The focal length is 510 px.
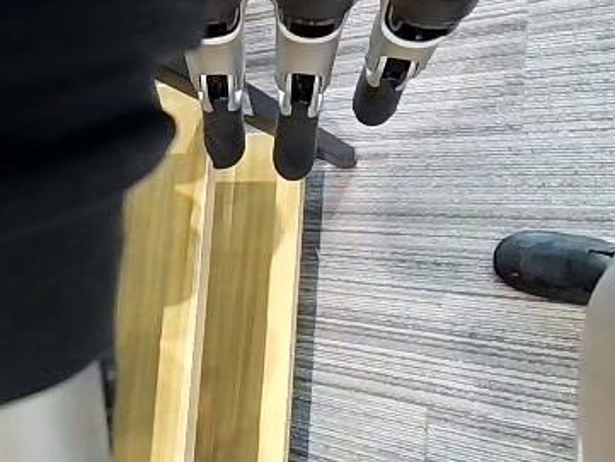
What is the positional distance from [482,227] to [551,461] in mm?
229

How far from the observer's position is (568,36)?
52.8 cm

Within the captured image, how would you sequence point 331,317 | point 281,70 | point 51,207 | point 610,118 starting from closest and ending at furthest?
point 51,207, point 281,70, point 610,118, point 331,317

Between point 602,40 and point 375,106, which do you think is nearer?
point 375,106

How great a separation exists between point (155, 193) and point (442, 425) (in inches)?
15.54

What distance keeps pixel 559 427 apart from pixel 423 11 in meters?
0.54

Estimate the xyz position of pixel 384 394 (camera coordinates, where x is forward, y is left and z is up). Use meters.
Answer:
(0.604, -0.084, -0.181)

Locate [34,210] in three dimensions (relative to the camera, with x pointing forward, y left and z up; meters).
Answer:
(0.046, 0.026, 0.002)

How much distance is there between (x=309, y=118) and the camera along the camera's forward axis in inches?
6.25

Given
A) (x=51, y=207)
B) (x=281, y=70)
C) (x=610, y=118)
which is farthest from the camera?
(x=610, y=118)

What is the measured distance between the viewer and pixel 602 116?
0.52 m

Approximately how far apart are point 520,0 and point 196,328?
0.47m

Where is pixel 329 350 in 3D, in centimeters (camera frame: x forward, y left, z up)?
(63.4, -2.5, -14.1)

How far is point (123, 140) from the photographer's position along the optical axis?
0.05m

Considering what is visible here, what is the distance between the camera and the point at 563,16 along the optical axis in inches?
20.84

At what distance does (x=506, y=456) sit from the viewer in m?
0.55

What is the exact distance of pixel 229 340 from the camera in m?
0.57

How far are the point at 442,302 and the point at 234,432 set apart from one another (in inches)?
10.37

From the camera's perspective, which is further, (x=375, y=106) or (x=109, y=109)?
(x=375, y=106)

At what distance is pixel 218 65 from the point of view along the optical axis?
0.423ft

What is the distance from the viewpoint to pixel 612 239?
1.684ft

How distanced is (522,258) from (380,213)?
15.5cm

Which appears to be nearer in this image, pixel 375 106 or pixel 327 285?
pixel 375 106
